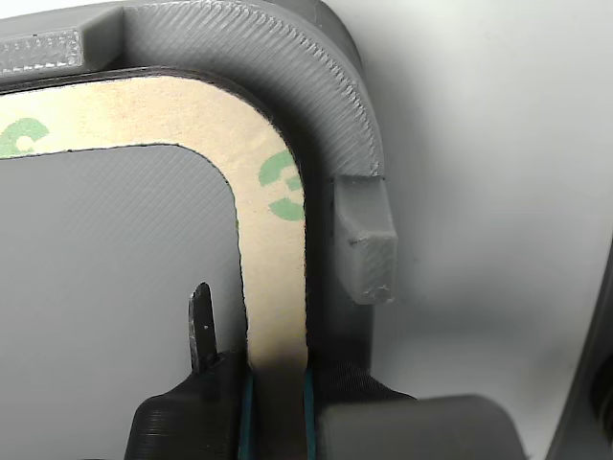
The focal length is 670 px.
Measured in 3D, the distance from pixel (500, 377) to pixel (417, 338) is 1.4in.
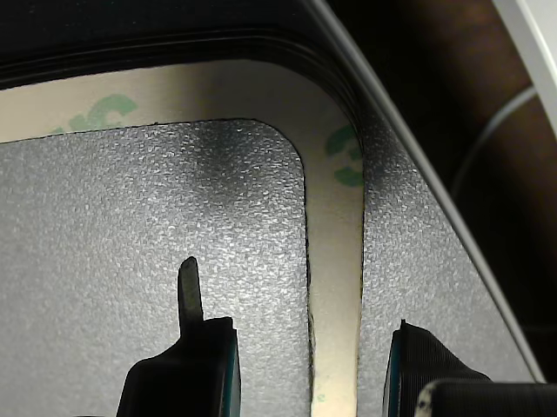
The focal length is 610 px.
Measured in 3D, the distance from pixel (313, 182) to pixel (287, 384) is 3.5in.
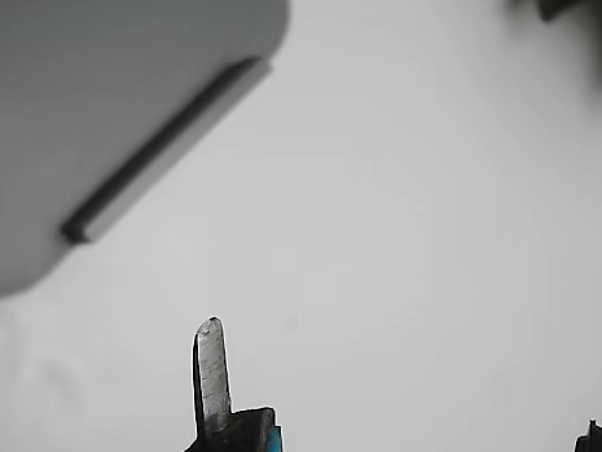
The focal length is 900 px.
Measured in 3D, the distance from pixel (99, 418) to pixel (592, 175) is 11.7in.
